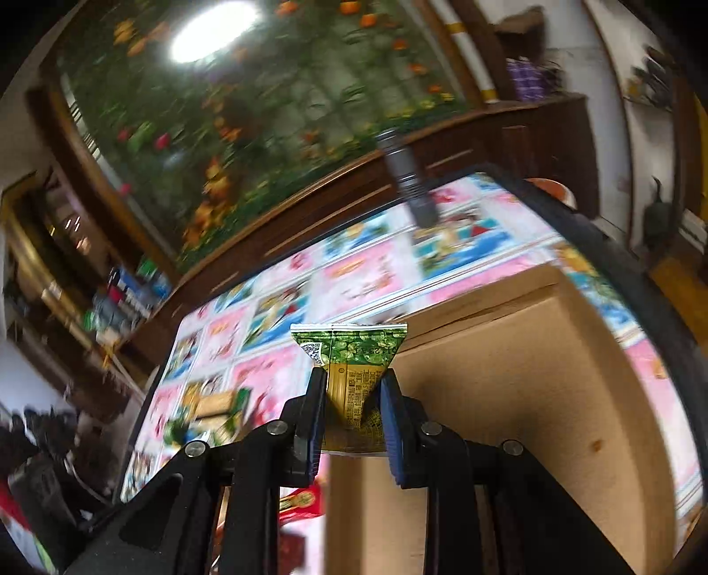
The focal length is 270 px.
depth separation pixel 317,507 to pixel 230,229: 1.036 m
pixel 236,328 or pixel 200,330 farther away: pixel 200,330
pixel 431,105 z-depth: 0.908 m
direct distance pixel 371,428–pixel 431,105: 1.275 m
spatial distance pixel 317,507 to pixel 230,229: 1.290 m
